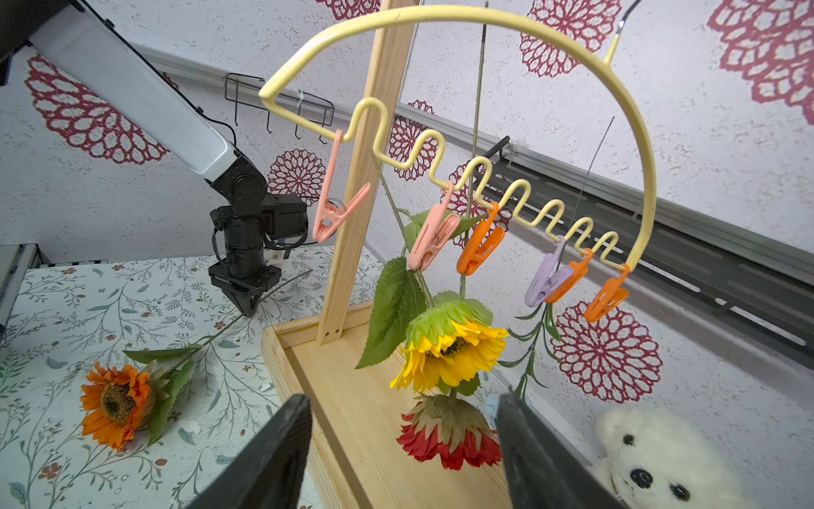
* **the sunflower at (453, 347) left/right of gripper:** Right
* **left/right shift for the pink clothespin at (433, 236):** 25 mm right
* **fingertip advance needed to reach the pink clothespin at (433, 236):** 173 mm
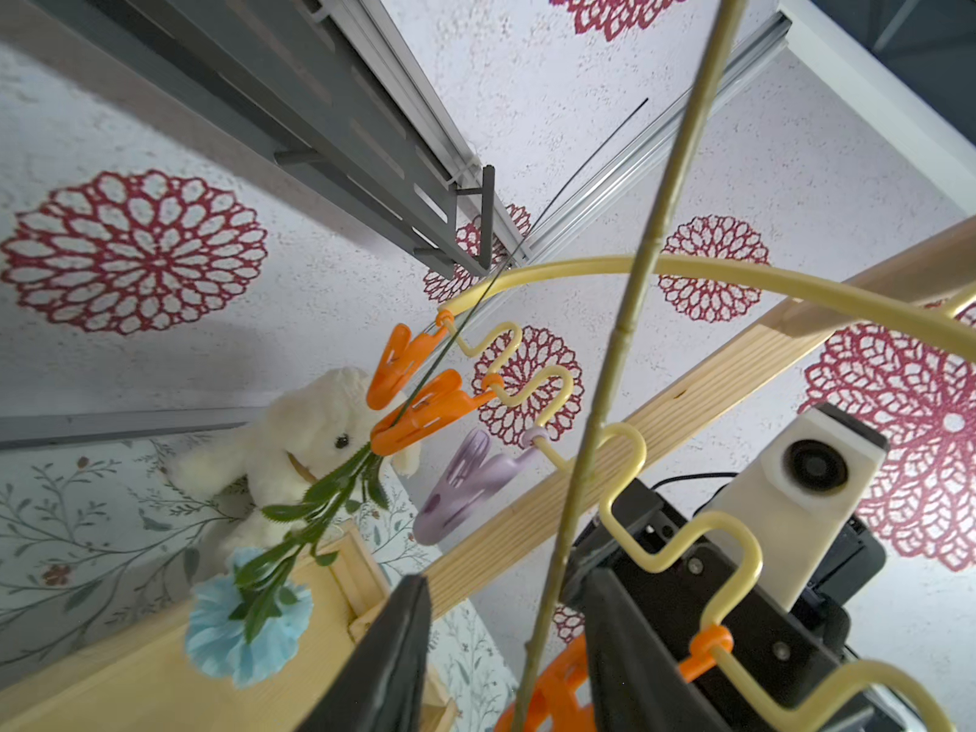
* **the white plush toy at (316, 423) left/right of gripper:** Left
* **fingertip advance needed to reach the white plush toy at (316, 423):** 241 mm
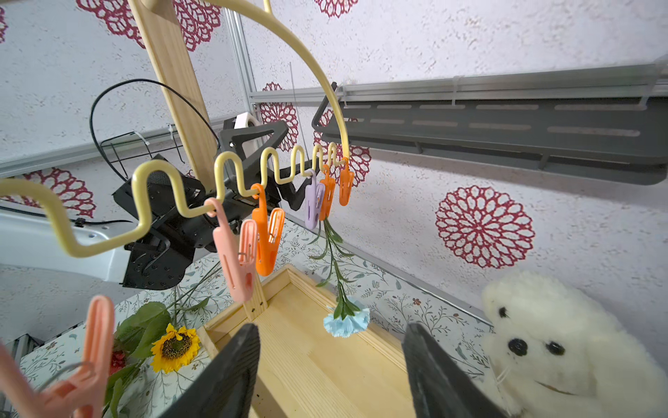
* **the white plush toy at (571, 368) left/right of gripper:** Right
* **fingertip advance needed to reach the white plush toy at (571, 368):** 85 mm
